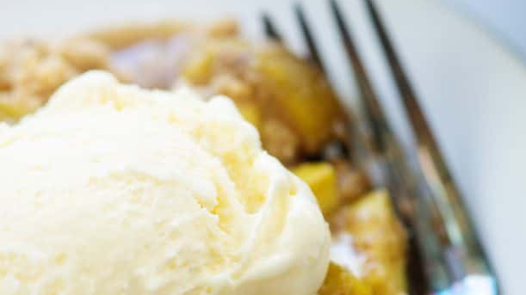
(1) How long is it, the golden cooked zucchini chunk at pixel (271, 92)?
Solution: about 3.3 cm
